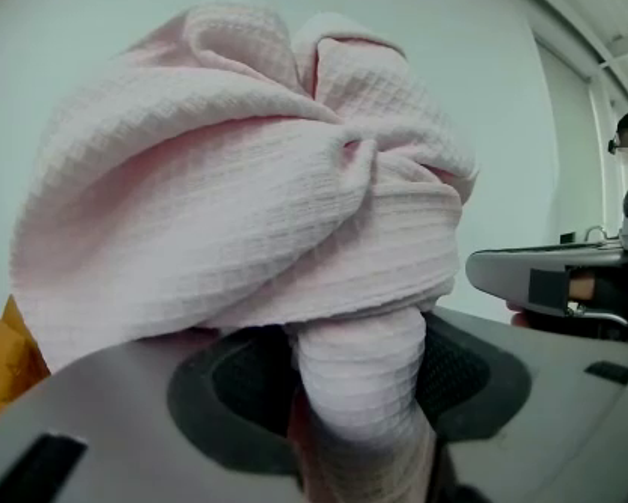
* **the spot at pixel (371,118) distance from lens:** 7 cm
* **sensor-to-spot at pixel (402,277) distance:** 7 cm
* **Euclidean distance the spot at pixel (176,164) to the spot at pixel (326,26):** 9 cm
